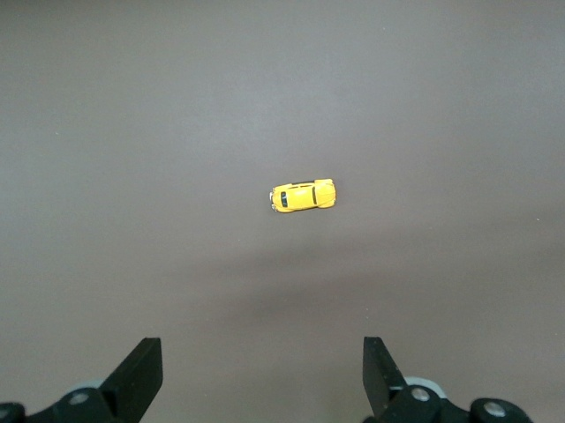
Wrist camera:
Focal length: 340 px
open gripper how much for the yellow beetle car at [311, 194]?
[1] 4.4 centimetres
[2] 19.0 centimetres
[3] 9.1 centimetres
1
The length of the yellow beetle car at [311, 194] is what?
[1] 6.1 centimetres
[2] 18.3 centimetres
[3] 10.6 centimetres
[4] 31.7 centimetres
3
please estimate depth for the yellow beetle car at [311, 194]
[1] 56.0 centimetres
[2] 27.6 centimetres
1
